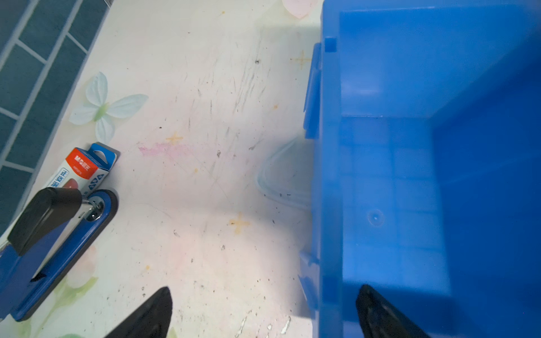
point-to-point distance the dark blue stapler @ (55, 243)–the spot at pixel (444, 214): 39.8 centimetres.
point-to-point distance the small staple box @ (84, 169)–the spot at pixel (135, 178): 5.7 centimetres.
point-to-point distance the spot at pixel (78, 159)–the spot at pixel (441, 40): 38.0 centimetres.
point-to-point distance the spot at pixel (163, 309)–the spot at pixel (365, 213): 19.1 centimetres.
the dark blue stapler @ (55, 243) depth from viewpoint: 19.8 centimetres.
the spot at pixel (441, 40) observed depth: 14.0 centimetres.
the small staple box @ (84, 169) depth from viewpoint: 23.1 centimetres.
